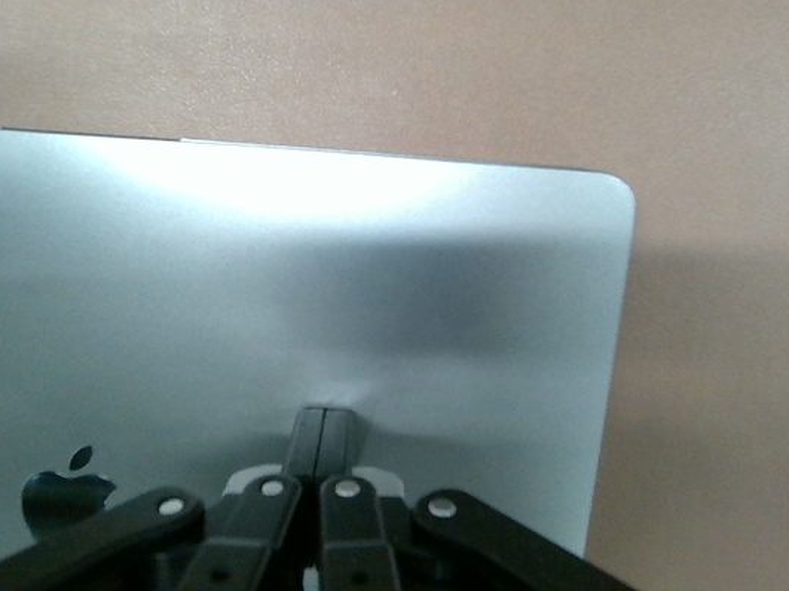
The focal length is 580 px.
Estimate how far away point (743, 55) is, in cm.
16.5
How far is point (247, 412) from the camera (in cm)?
17.3
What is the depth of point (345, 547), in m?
0.092
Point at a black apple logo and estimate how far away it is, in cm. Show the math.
Location: (69, 493)
Endpoints: (24, 518), (99, 475)
Size in the image = sqrt((99 - 24)**2 + (518 - 475)**2) = 86 px
True size ~ 2.8 cm
Depth = focal length * true size / size in the image = 580 * 2.8 / 86 = 18.9 cm
